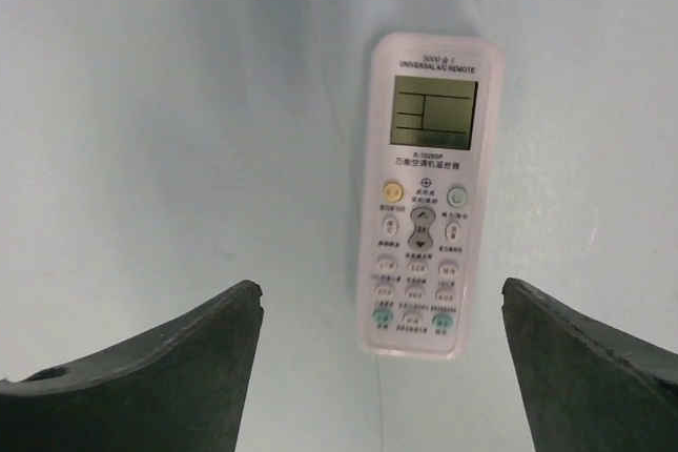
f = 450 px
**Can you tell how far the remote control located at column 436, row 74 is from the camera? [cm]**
around 17.0 centimeters

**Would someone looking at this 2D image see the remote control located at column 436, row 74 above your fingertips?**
yes

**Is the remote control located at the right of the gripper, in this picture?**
yes

